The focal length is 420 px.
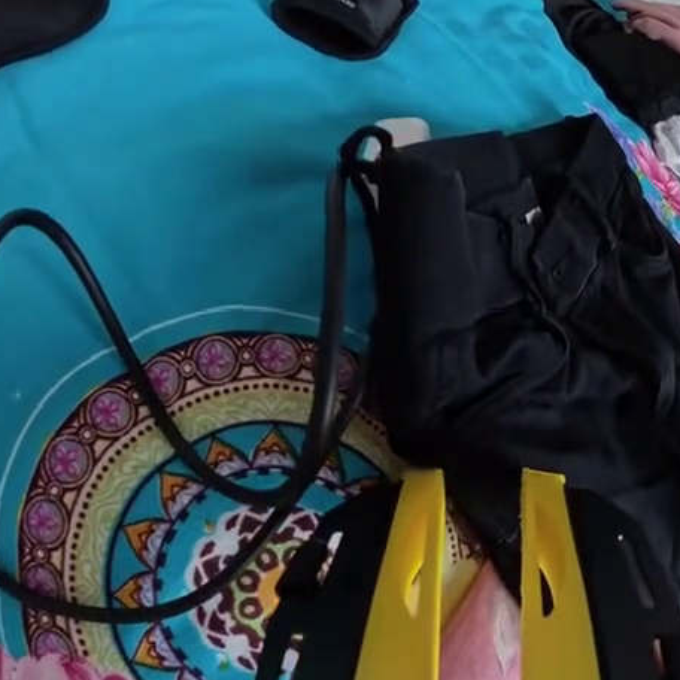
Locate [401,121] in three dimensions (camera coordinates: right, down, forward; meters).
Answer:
(0.023, -0.110, 0.202)

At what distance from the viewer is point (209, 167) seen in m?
0.185

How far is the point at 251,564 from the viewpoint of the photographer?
0.129 m

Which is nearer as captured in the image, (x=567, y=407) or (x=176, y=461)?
(x=176, y=461)

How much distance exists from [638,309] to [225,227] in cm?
24.6

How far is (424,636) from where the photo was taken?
0.062m

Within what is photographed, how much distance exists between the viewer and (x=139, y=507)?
0.422ft

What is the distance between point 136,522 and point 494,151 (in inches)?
9.22

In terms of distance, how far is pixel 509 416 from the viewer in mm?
170

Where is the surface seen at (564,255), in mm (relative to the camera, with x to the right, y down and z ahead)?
(128, -57, 229)

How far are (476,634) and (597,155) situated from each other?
331 millimetres

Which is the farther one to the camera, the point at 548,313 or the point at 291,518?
the point at 548,313

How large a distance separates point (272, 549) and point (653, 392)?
0.227 metres

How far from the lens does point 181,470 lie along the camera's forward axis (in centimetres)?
13.8

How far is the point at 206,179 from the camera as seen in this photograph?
183 millimetres

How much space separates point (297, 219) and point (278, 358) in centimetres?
6.5

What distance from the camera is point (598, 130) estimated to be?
0.928ft

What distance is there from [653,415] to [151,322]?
0.269 meters

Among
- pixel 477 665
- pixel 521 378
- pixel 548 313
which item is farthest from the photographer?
pixel 548 313

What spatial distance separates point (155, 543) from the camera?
12.5 centimetres

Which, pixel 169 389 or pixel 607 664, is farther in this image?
pixel 169 389

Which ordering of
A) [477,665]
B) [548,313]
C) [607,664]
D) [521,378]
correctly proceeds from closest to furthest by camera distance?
[607,664] → [477,665] → [521,378] → [548,313]

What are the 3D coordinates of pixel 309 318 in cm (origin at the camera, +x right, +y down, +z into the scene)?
(-1.2, -0.9, 17.0)
